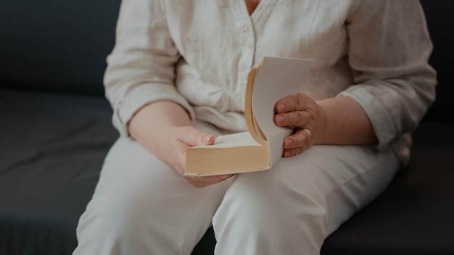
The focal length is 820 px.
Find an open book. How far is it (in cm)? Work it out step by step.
Pixel: (256, 122)
Edges: (215, 174), (299, 59)
Size in pixels = √((299 − 215)² + (174 − 59)²) = 142 px
Actual size ≈ 19.1 cm
Depth = focal length × actual size ÷ size in pixels = 820 × 19.1 ÷ 142 = 110.3 cm
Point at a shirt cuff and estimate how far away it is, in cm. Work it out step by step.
Pixel: (143, 100)
Edges: (113, 114), (178, 93)
Size in pixels = √((178 − 113)² + (114 − 93)²) = 68 px
Actual size ≈ 11.6 cm
Depth = focal length × actual size ÷ size in pixels = 820 × 11.6 ÷ 68 = 139.9 cm
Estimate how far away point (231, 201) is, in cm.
115.6
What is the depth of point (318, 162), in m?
1.24
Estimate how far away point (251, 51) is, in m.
1.34
